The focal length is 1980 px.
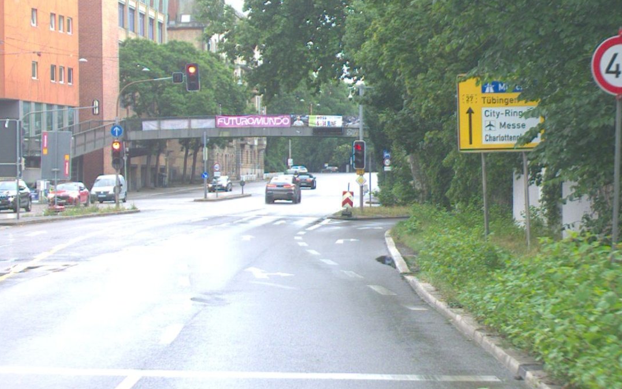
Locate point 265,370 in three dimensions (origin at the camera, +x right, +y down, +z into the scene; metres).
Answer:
(-0.40, 1.55, 17.50)

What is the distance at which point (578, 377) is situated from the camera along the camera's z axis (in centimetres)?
1445

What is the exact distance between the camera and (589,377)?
1324cm

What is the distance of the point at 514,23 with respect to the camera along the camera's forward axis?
2943cm

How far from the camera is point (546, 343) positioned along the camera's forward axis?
17455 mm

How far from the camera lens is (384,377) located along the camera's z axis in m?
16.9

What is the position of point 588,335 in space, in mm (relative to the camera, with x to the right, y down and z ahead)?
(1897, 956, 13481)

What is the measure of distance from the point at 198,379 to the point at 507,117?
22.4 meters

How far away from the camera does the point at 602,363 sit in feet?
43.3

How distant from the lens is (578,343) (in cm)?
1434

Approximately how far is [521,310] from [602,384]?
19.7 ft

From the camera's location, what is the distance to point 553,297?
18.3m

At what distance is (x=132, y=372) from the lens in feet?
55.7

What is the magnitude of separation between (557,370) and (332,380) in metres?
1.90

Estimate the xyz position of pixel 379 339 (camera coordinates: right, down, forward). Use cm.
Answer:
(75, 157, 2172)
